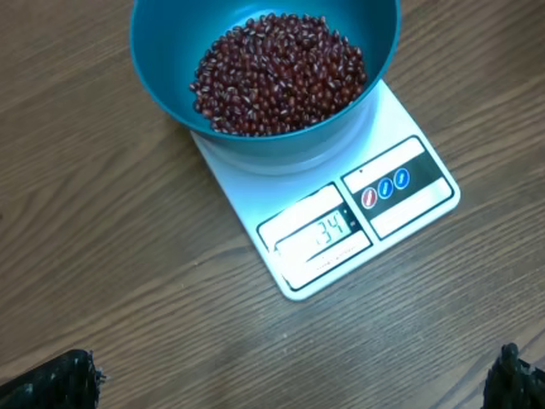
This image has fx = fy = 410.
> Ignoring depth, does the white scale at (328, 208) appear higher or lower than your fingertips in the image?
The white scale at (328, 208) is higher in the image.
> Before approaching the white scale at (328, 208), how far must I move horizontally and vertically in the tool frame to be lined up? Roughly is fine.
Move the gripper 2 cm right and 5 cm down.
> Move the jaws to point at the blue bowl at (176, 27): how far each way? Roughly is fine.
Shift it 9 cm left and 7 cm up.
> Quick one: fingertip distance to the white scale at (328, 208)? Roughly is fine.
The fingertips are 22 cm from the white scale.
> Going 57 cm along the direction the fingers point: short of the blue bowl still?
No
